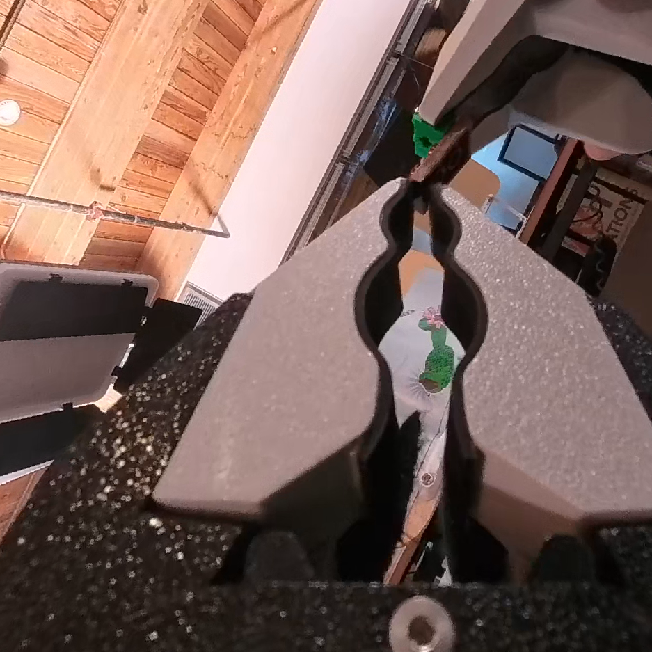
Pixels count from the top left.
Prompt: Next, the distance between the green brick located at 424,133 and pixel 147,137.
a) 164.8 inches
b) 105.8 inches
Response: a

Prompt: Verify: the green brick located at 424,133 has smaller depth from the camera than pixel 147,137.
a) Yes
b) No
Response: a

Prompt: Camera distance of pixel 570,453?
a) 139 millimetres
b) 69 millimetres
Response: b

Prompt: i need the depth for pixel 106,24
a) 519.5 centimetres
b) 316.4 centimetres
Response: b

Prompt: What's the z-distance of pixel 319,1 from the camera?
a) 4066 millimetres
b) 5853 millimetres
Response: a

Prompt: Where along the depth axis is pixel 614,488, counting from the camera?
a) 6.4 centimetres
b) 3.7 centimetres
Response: a

